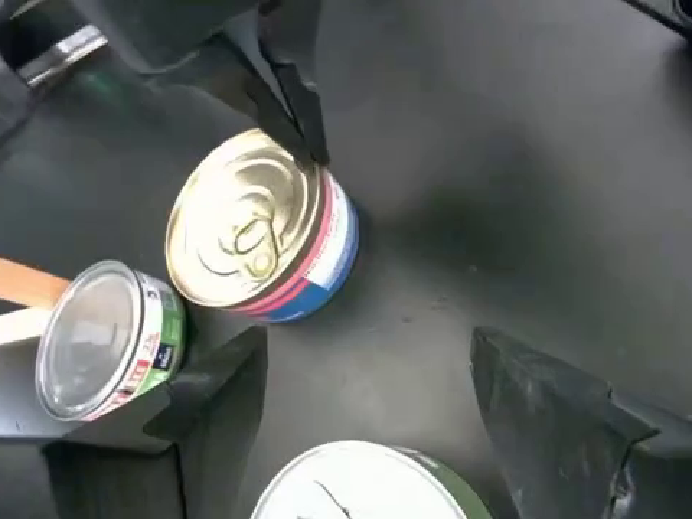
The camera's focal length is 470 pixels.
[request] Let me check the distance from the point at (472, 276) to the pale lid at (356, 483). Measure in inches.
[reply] My estimate is 3.6 in.
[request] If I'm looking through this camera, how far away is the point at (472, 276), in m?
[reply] Estimated at 0.191 m.
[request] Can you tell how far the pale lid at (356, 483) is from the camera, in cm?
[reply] 15.0 cm, roughly.
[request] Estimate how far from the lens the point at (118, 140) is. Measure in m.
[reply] 0.369 m from the camera.
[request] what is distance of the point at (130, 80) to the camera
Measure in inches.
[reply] Somewhere near 15.6 in.
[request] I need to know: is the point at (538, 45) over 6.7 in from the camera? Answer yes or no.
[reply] yes
